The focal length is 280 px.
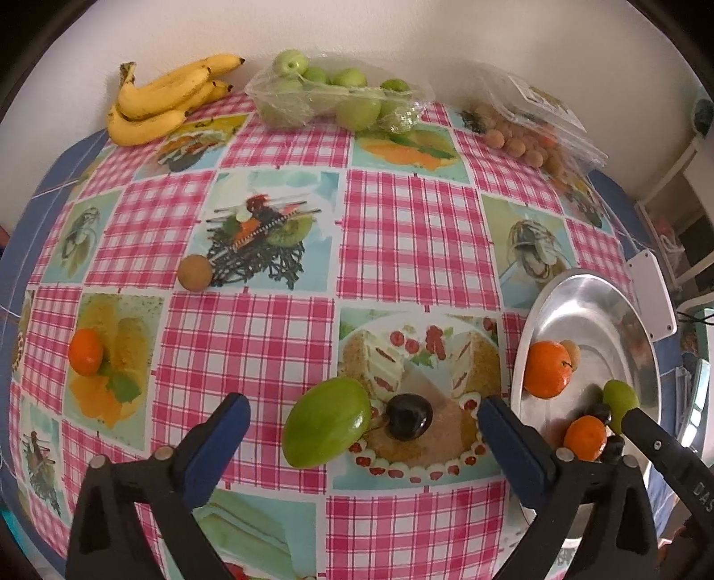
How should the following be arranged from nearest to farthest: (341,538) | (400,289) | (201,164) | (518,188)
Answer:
(341,538) → (400,289) → (201,164) → (518,188)

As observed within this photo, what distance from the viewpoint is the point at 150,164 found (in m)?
0.206

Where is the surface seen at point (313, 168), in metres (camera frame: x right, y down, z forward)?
(-0.042, -0.127, 0.213)

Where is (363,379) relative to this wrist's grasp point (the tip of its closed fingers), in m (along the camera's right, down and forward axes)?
(0.001, 0.005, 0.031)

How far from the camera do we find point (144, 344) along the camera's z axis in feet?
0.495

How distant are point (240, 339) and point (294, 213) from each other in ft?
0.339

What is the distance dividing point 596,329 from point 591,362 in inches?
1.39

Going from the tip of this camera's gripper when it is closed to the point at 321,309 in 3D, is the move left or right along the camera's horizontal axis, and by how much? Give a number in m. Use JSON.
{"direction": "left", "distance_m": 0.025}

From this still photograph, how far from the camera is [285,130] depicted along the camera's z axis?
0.749 ft

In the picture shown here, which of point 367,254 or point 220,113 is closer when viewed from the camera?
point 367,254

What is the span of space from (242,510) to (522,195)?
0.363 metres

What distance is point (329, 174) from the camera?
0.698 ft

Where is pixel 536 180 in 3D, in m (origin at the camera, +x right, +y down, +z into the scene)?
(0.210, -0.160, 0.252)

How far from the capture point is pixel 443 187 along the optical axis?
222 millimetres

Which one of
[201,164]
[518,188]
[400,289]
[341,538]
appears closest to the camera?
[341,538]

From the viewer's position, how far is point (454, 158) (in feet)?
0.786

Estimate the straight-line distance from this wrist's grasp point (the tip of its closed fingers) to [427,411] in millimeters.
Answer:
44

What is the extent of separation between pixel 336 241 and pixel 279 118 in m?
0.154

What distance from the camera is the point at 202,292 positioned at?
0.554 ft

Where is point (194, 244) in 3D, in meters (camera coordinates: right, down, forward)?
(-0.130, -0.054, 0.180)

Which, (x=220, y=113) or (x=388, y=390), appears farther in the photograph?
(x=220, y=113)

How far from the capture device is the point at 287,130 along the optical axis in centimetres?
23.0

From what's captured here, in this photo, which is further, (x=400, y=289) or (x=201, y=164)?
(x=201, y=164)

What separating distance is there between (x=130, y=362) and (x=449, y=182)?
305 millimetres

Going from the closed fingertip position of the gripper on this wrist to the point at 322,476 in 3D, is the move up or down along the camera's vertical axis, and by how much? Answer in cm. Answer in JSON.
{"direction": "down", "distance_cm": 6.0}

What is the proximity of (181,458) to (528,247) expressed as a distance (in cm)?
27.7

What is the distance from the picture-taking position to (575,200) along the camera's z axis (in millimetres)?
256
